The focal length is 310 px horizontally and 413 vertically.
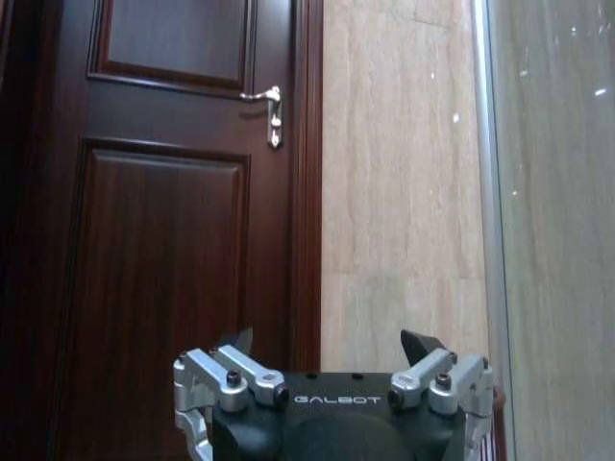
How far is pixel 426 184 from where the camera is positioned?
0.907 meters

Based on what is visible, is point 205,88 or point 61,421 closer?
point 61,421

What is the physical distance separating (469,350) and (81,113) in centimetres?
115.2

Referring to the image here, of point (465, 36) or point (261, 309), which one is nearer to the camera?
point (261, 309)

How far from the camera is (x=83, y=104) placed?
2.763ft

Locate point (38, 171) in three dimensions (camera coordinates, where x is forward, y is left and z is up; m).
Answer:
(0.800, 0.702, 0.121)

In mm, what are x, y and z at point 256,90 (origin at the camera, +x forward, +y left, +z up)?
(948, 171, 325)

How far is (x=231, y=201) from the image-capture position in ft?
2.924

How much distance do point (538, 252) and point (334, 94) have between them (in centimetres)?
68.5

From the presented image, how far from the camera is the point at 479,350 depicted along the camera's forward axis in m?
0.858

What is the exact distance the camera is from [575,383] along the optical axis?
0.860 meters

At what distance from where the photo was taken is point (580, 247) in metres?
0.915

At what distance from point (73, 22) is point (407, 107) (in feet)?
3.145

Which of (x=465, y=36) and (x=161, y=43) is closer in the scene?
(x=161, y=43)

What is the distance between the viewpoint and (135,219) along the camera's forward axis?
0.836 m

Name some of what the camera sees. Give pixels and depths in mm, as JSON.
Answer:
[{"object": "door", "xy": [173, 241], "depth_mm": 848}]

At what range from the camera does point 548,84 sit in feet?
3.145

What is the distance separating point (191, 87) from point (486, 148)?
880 millimetres
